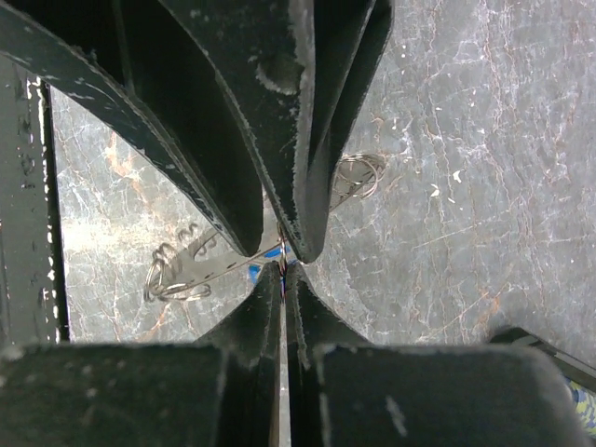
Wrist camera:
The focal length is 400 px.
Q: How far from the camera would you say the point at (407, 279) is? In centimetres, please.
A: Around 38.5 centimeters.
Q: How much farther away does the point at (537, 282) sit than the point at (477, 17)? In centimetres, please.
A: Something like 5.5 centimeters.
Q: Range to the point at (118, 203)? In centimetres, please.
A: Looks like 33.7 centimeters.
